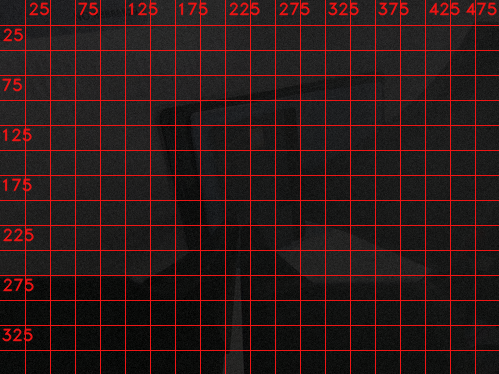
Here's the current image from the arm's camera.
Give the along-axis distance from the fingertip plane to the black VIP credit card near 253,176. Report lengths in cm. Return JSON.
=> {"result_cm": 3.4}
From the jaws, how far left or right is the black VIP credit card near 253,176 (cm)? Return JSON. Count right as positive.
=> {"right_cm": 0.8}
